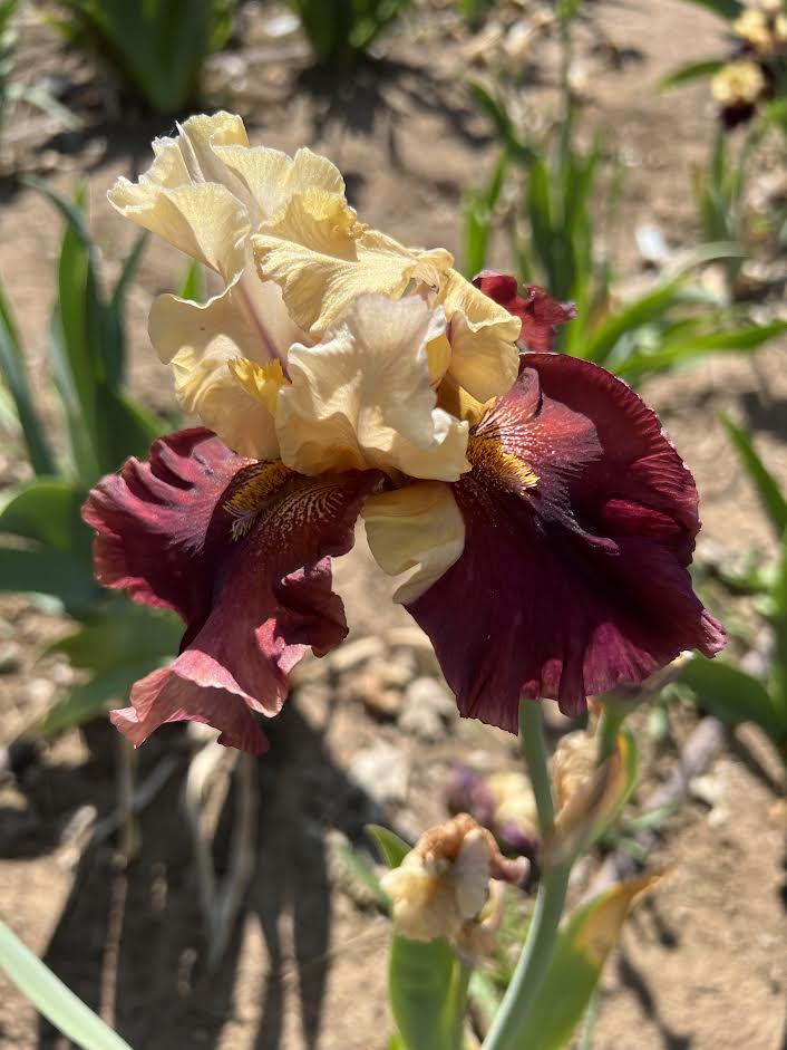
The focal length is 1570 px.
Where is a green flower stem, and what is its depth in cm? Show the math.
Pixel: (536, 761)
Opposite edges: (527, 700), (546, 832)
Size in the image = sqrt((546 - 527)**2 + (832 - 700)**2) = 133 px
Actual size ~ 2.8 cm
Depth = focal length * actual size / size in the image = 1570 * 2.8 / 133 = 33.1 cm
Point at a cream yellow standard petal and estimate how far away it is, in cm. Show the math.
Pixel: (332, 258)
Opposite edges: (252, 242), (437, 278)
Size in the image = sqrt((437 - 252)**2 + (278 - 242)**2) = 188 px
Actual size ~ 3.6 cm
Depth = focal length * actual size / size in the image = 1570 * 3.6 / 188 = 30.1 cm
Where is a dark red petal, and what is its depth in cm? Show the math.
Pixel: (566, 551)
Opposite edges: (513, 729), (606, 374)
Size in the image = sqrt((606 - 513)**2 + (729 - 374)**2) = 367 px
Actual size ~ 6.9 cm
Depth = focal length * actual size / size in the image = 1570 * 6.9 / 367 = 29.5 cm
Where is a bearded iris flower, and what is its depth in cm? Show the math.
Pixel: (391, 449)
Opposite edges: (110, 199), (663, 663)
Size in the image = sqrt((663 - 110)**2 + (663 - 199)**2) = 722 px
Actual size ~ 14.0 cm
Depth = focal length * actual size / size in the image = 1570 * 14.0 / 722 = 30.4 cm
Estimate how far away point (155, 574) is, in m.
0.32
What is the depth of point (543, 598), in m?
0.29
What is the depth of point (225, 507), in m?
0.32
